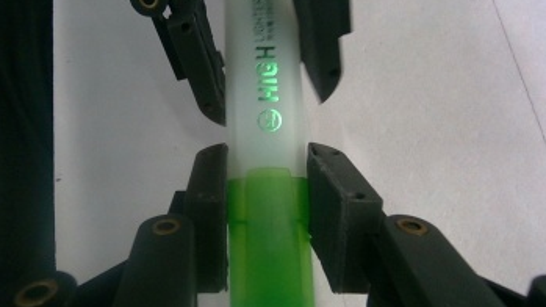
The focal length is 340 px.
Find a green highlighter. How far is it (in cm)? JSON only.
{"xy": [271, 285], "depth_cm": 7.8}
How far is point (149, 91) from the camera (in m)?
0.149
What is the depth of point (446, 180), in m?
0.134
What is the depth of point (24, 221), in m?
0.151
